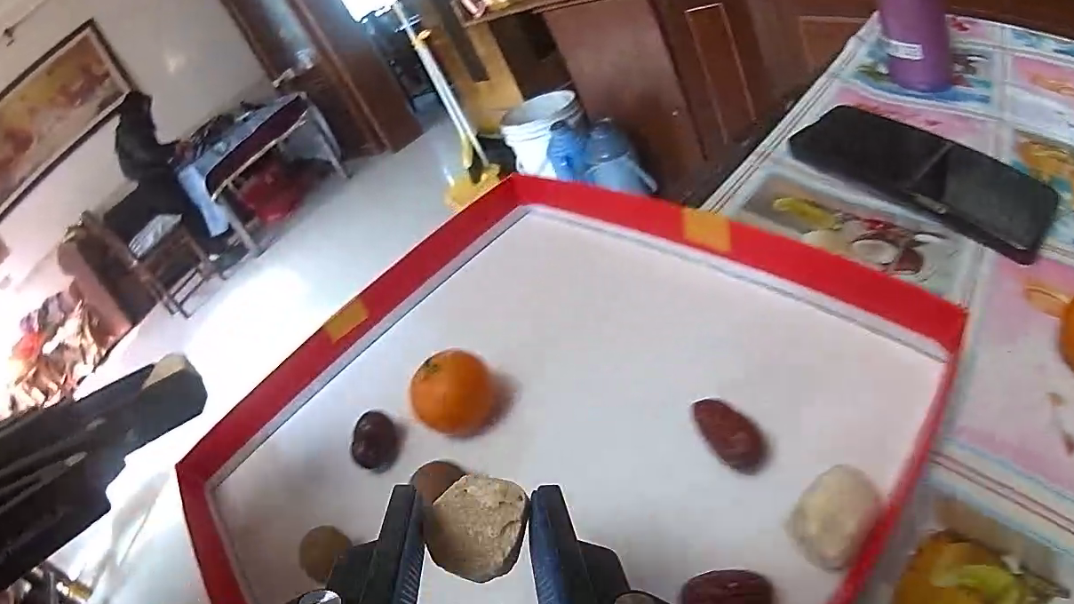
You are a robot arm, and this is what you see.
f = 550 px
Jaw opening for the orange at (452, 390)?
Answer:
0.03 meters
